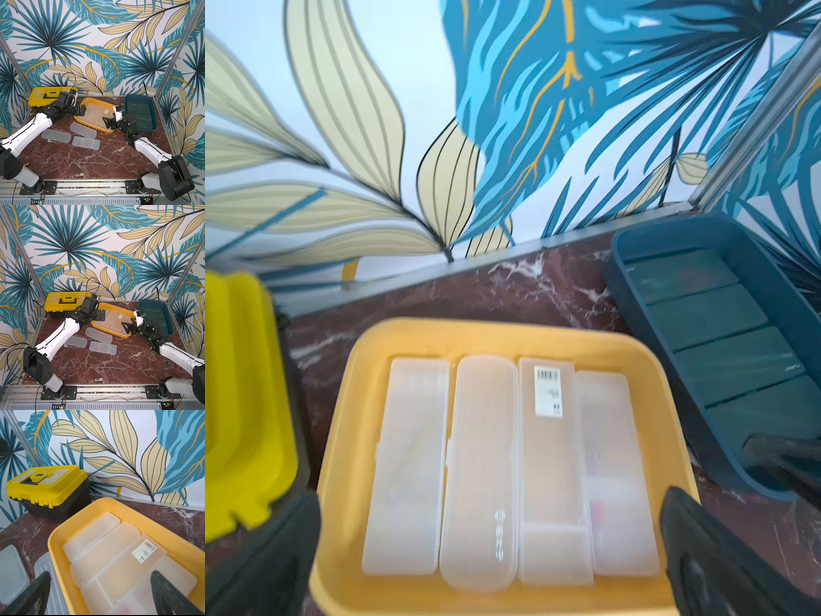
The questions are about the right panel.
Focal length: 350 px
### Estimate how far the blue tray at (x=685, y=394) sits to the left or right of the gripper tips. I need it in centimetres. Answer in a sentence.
The lateral shift required before the jaws line up with the blue tray at (x=685, y=394) is 22.5 centimetres to the right.

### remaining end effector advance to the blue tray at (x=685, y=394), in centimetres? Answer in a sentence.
In the pointing direction, the distance still to close between the jaws and the blue tray at (x=685, y=394) is 24.6 centimetres.

